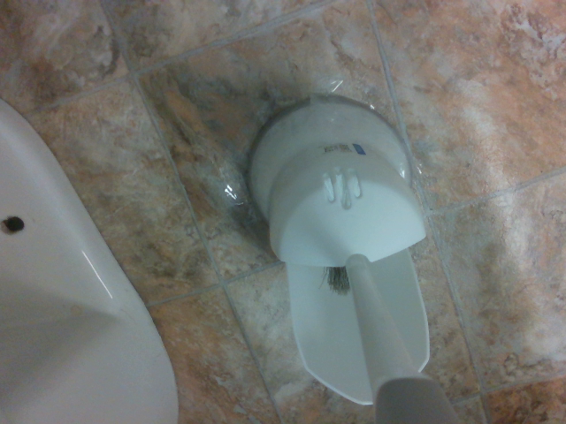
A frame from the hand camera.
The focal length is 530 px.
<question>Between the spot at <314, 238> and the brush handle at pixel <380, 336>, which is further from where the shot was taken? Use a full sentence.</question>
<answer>Of the pair the brush handle at pixel <380, 336> and the spot at <314, 238>, the one farther out is the spot at <314, 238>.</answer>
